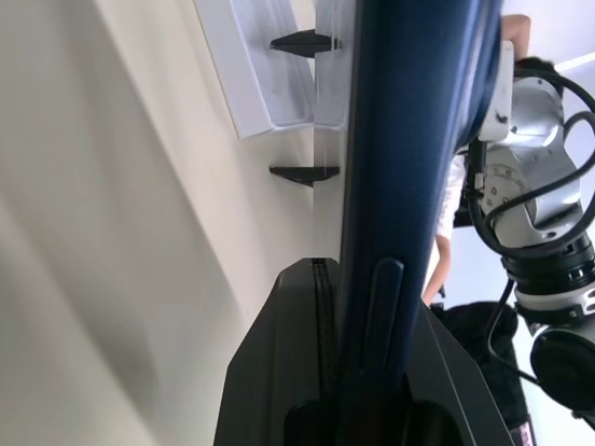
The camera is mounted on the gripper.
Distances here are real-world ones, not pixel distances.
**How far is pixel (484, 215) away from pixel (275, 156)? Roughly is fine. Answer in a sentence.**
The estimated distance from pixel (275, 156) to pixel (484, 215) is 162 millimetres.

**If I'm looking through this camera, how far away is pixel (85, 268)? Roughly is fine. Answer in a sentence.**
Pixel (85, 268) has a depth from the camera of 121 millimetres.

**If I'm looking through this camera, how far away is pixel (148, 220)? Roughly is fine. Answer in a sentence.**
Relative to the camera, pixel (148, 220) sits at a depth of 151 millimetres.

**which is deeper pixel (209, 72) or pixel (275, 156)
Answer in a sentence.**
From the camera's viewpoint, the farther of pixel (209, 72) and pixel (275, 156) is pixel (275, 156).

